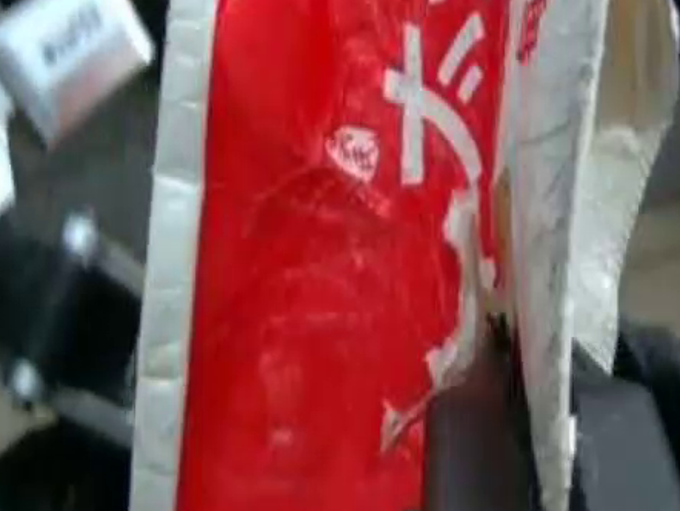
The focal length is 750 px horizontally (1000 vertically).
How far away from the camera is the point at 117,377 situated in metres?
0.219

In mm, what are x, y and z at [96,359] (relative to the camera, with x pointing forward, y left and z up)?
(214, 65, -22)

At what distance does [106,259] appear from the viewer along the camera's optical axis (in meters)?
0.212

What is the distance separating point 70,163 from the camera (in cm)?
85.6

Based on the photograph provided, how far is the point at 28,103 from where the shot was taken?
23.5cm

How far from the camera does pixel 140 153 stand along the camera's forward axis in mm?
875

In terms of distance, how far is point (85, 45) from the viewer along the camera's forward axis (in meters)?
0.241

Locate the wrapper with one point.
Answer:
(333,205)

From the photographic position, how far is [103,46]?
0.794 ft

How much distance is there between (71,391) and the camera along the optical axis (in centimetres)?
21.3
